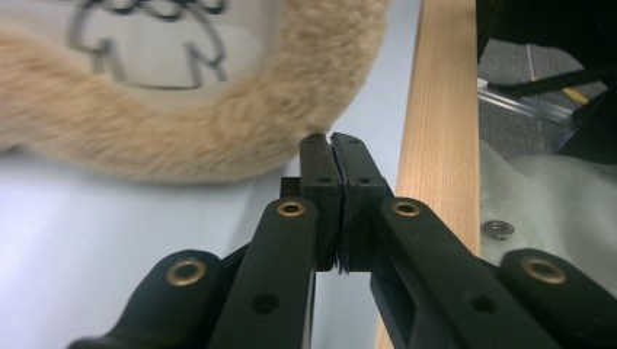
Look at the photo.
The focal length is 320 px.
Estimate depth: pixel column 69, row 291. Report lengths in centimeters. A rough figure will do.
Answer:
Roughly 10 cm.
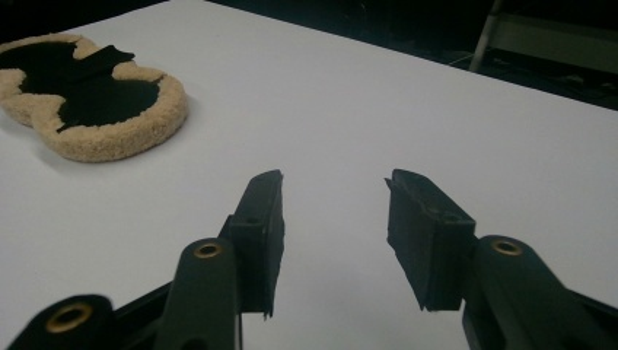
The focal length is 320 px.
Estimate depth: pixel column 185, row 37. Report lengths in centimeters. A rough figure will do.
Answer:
Roughly 47 cm.
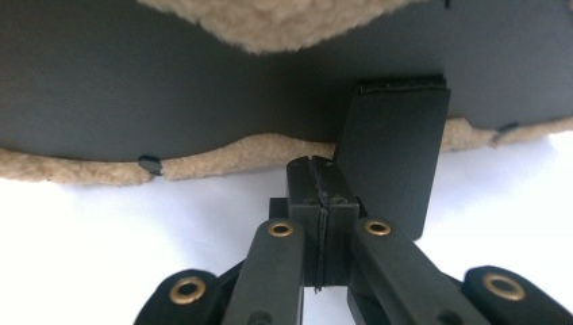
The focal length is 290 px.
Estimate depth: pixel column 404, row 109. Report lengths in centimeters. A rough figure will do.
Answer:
Roughly 10 cm.
